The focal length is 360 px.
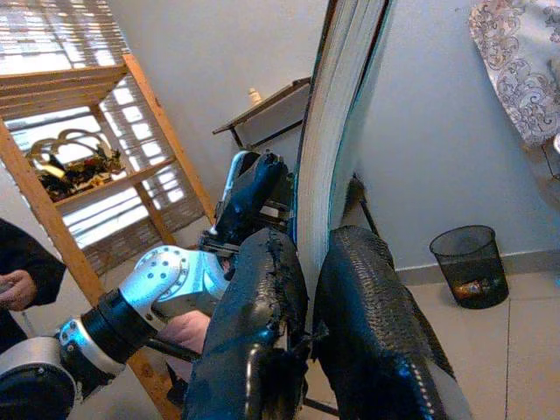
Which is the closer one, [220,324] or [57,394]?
[220,324]

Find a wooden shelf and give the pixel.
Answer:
[156,108]

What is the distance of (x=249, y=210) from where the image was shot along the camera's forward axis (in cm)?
22.8

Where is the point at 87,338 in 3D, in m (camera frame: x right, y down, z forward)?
(-0.163, 0.113, 0.302)

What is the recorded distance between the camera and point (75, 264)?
1.120m

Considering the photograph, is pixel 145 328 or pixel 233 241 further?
pixel 145 328

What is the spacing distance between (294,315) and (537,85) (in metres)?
1.233

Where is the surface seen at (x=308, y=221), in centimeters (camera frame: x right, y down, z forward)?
(0.7, 0.3, 7.8)

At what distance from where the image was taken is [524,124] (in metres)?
1.040

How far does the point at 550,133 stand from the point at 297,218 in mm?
1225

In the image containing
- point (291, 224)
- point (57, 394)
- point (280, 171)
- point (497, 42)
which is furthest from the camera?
point (497, 42)

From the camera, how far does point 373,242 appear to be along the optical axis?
80 millimetres

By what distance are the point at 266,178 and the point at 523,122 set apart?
1129 mm

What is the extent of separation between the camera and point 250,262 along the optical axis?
0.243ft

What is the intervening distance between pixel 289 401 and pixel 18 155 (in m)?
1.309

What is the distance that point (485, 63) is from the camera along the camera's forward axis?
1074mm

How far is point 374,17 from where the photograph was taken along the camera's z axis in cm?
6.6

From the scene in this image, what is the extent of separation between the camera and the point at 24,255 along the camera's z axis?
2.988ft
